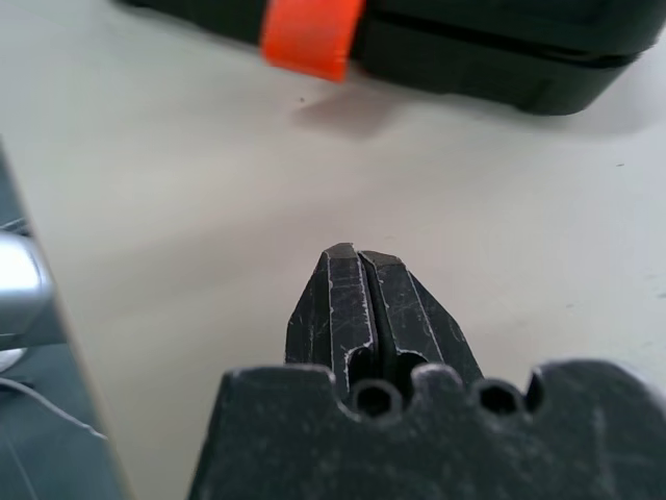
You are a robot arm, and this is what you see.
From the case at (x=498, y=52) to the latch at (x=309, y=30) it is 7 cm.
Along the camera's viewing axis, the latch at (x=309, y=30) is 13 cm out.
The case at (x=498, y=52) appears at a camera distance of 15 cm.
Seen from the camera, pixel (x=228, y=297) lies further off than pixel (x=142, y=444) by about 2 cm.
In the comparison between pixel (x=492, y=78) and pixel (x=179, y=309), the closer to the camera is pixel (x=179, y=309).
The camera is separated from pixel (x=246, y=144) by 15 cm.
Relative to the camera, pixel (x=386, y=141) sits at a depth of 16 cm.
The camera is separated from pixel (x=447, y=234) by 14 cm.
